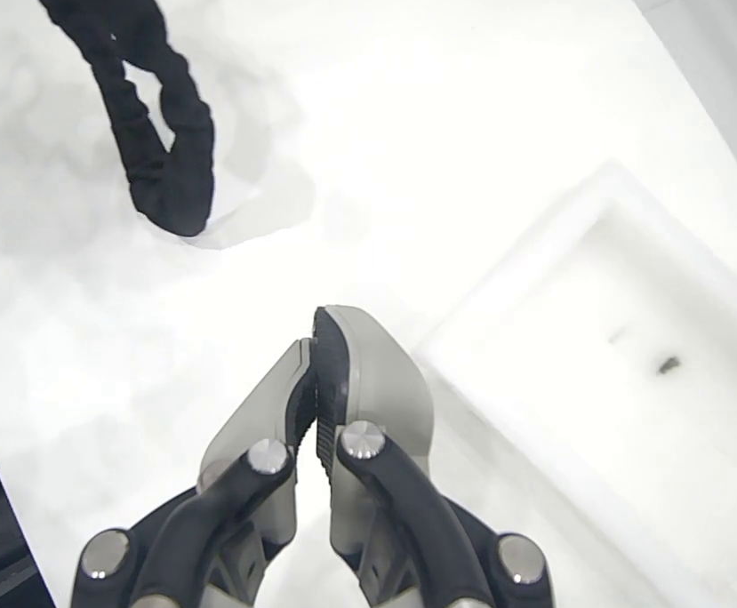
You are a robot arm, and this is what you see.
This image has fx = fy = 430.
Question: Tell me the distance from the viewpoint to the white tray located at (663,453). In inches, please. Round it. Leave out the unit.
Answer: 11

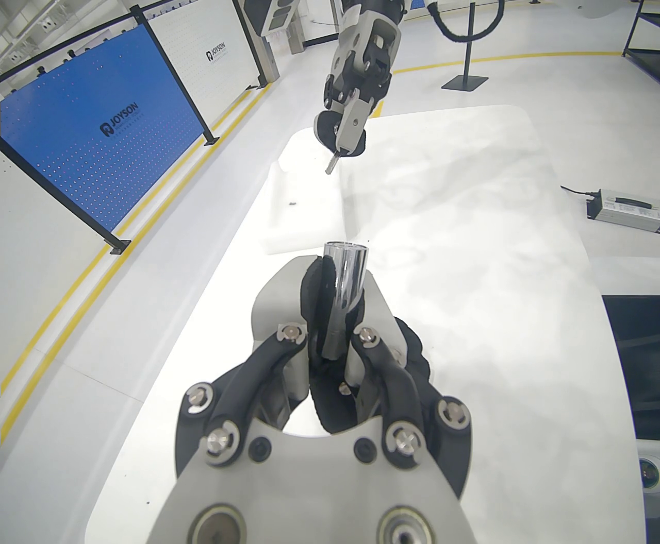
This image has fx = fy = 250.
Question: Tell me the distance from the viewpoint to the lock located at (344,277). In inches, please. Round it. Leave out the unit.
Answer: 4

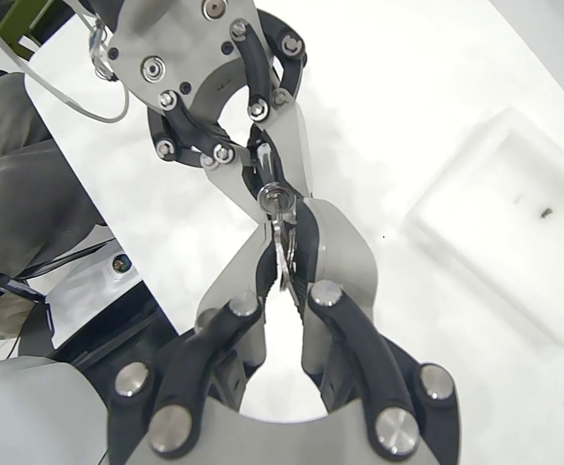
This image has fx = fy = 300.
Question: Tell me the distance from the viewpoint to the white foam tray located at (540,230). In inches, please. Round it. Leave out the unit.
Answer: 13

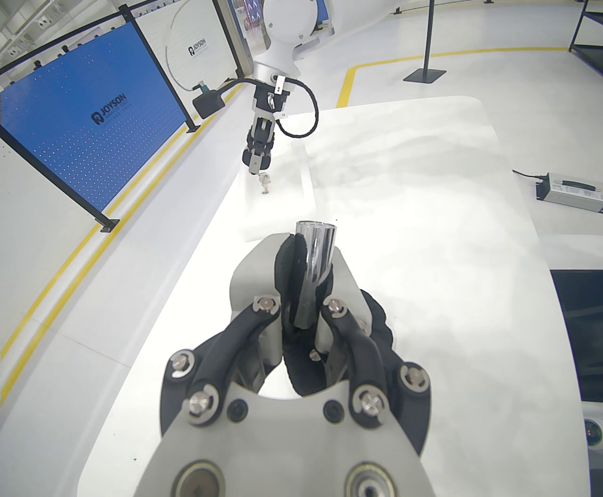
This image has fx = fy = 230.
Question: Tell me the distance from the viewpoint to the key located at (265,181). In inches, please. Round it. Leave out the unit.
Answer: 20

